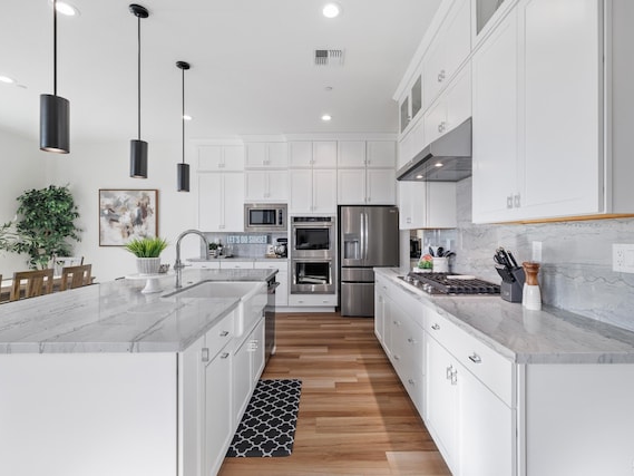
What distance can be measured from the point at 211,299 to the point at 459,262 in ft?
6.76

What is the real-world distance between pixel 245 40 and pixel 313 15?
0.64 m

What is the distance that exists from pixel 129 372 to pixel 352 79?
10.1 feet

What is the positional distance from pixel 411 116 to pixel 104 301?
2836 millimetres

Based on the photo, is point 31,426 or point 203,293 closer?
point 31,426

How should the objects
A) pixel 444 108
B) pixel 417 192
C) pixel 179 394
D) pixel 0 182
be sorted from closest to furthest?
pixel 179 394, pixel 444 108, pixel 417 192, pixel 0 182

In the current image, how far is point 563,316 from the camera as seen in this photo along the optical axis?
138 cm

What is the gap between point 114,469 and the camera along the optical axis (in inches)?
43.8

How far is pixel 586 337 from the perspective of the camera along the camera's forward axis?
1.09 m

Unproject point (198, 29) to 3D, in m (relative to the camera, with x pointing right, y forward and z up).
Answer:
(-0.90, 2.44, 1.61)

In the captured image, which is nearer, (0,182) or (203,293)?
(203,293)

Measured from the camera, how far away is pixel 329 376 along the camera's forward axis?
274cm

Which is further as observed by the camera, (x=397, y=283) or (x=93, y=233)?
(x=93, y=233)

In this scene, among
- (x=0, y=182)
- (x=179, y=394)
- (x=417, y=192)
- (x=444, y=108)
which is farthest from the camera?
(x=0, y=182)

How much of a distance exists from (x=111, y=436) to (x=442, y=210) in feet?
8.79

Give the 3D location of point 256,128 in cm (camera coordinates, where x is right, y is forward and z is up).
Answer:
(-89, 471, 164)

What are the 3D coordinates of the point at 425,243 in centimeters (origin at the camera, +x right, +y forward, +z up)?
(127, 355, -7)

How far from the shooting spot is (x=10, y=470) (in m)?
1.13

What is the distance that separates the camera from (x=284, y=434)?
1.97 meters

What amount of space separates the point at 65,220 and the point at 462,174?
6.01 m

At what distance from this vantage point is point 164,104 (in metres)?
3.88

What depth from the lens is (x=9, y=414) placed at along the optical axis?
112cm

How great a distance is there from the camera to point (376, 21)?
2.29 m
